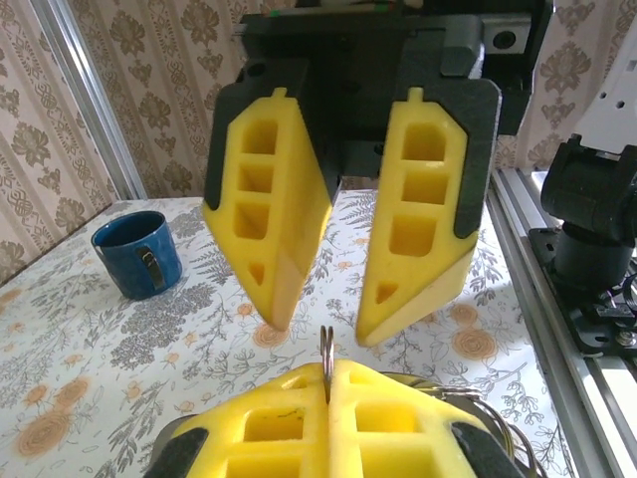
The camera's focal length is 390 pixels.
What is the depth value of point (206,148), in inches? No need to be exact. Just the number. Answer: 30
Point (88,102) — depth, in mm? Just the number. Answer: 724
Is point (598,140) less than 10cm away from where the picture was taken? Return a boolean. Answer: false
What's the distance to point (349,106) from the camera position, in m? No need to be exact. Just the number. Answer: 0.14
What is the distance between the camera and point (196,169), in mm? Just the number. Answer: 795
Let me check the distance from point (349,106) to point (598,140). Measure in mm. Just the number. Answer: 288
